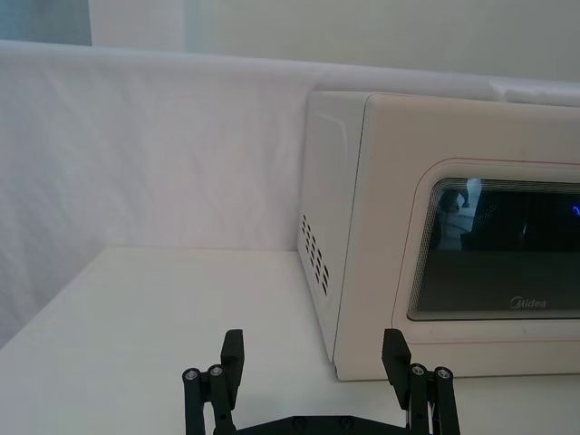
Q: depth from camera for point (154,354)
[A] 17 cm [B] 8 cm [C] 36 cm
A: C
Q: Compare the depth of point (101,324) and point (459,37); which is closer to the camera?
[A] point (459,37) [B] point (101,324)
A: B
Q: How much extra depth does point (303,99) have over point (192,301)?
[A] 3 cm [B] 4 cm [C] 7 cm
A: C
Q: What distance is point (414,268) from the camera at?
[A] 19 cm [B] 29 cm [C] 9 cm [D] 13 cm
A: B
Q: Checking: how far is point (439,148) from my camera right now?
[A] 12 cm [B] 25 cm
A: B
